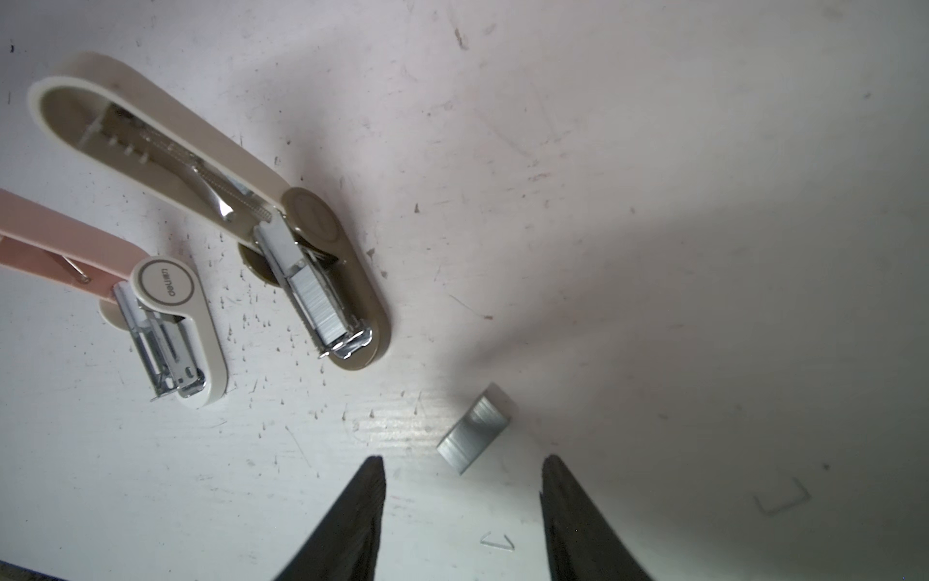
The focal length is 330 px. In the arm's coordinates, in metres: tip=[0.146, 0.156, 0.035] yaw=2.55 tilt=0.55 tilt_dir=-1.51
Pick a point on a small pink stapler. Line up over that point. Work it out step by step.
Small pink stapler: pixel (146, 289)
Going straight down, the gripper lands at: (485, 429)
Error right in the image ≈ -0.141 m
Error up in the image ≈ 0.048 m
Image right, in the arm's axes = (cos(yaw), sin(yaw)) = (cos(2.55), sin(2.55)) = (-0.830, 0.558)
Image up, in the arm's axes = (-sin(yaw), cos(yaw)) = (-0.558, -0.830)
Move = error right × image right + error up × image up = -0.141 × (-0.830, 0.558) + 0.048 × (-0.558, -0.830) = (0.090, -0.119) m
Goal = tip + move = (0.146, 0.156) + (0.090, -0.119) = (0.236, 0.037) m
Length of the move = √(0.090² + (-0.119)²) = 0.149 m
Lined up before the move (within 0.02 m)? 0.149 ≥ 0.02, so no
